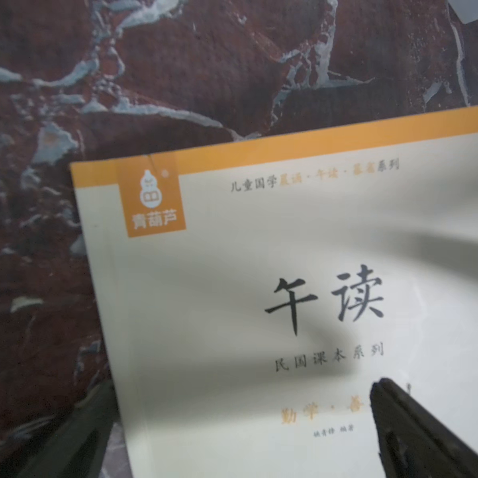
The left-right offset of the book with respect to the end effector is 0.026 m right.
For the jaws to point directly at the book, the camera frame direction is up.
